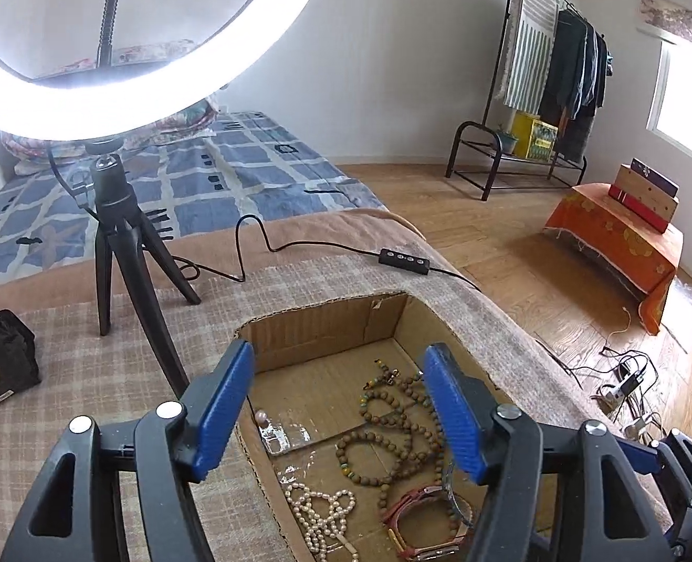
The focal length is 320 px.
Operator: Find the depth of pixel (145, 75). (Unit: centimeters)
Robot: approx. 12.8 centimeters
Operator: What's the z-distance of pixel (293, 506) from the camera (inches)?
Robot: approx. 7.2 inches
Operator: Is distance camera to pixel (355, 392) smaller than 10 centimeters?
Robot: no
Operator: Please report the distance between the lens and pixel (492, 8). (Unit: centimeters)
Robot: approx. 138.4 centimeters
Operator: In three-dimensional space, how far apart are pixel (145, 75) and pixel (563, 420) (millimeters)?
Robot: approx. 447 millimeters
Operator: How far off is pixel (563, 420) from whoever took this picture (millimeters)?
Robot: approx. 259 millimeters
